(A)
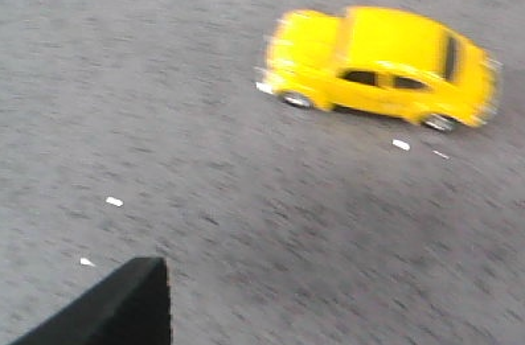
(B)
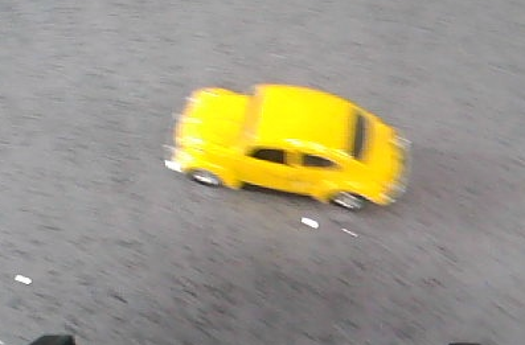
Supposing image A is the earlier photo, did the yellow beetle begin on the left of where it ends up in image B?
No

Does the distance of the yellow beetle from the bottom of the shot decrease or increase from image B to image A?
Increase

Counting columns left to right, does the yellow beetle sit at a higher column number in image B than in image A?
No

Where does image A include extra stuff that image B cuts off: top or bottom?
Bottom

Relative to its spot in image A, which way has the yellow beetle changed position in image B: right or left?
Left

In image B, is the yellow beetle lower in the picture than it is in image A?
Yes

